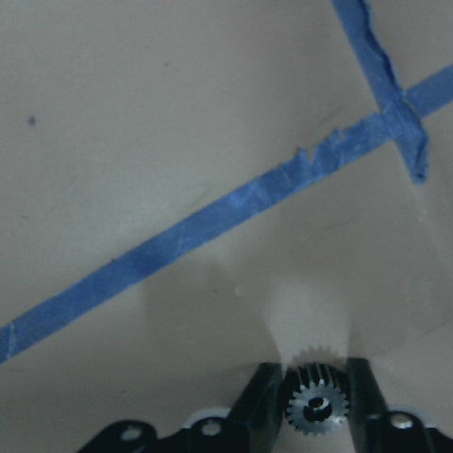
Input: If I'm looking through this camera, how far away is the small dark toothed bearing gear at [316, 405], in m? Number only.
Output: 0.147
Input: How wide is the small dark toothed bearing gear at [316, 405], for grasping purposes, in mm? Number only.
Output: 20
